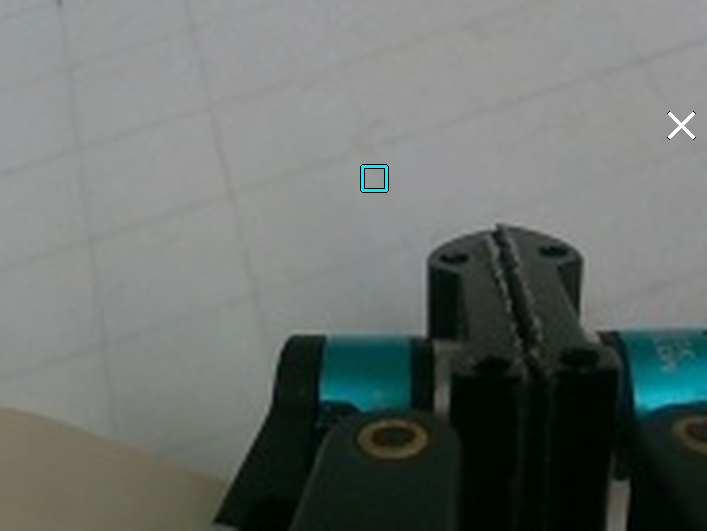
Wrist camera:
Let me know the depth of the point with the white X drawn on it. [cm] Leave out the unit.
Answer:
12.7
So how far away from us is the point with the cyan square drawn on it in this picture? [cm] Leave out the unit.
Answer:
13.0
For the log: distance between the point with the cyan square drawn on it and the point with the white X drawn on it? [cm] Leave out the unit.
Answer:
4.9
